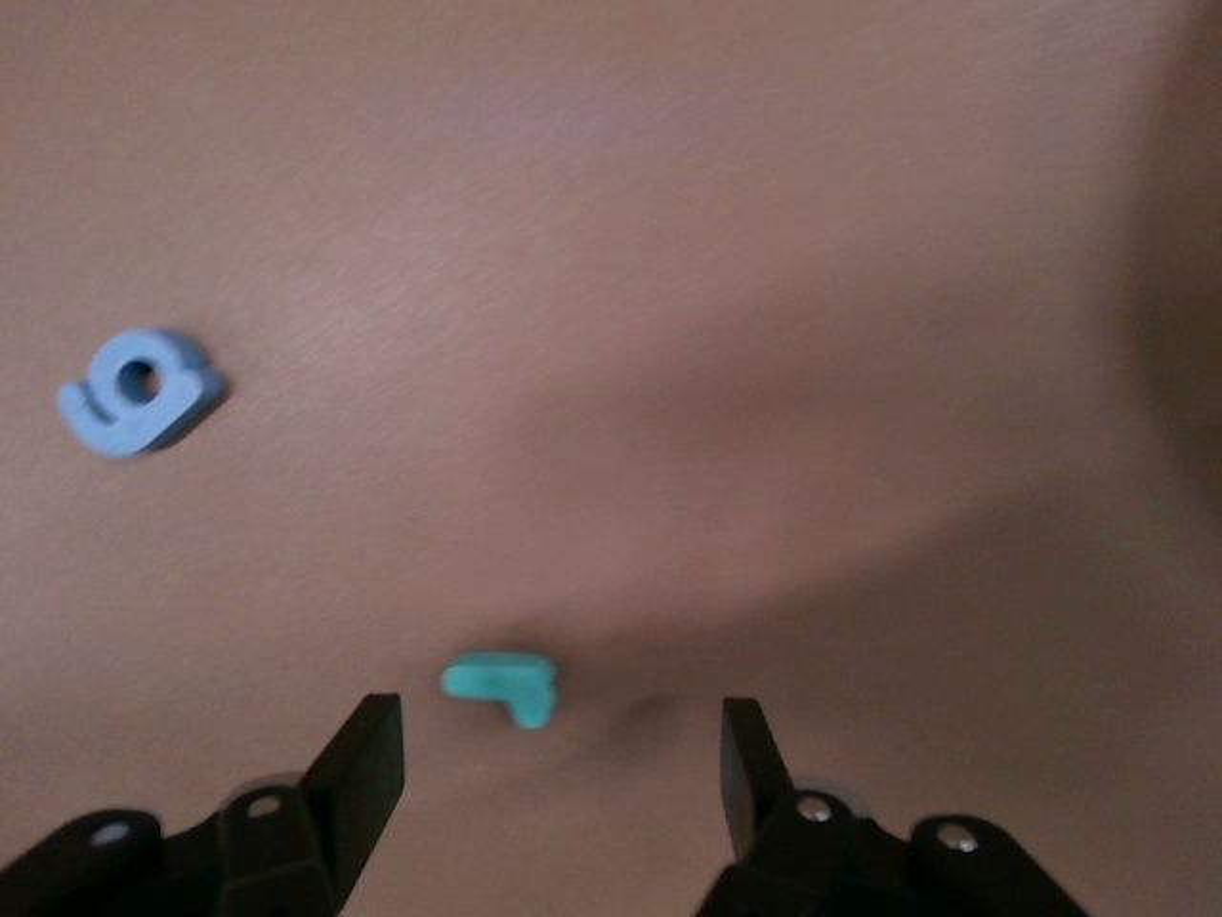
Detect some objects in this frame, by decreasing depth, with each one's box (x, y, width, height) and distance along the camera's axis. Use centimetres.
1. teal plastic piece: [57, 329, 166, 129]; 17.9 cm
2. teal plastic piece: [441, 651, 117, 79]; 17.8 cm

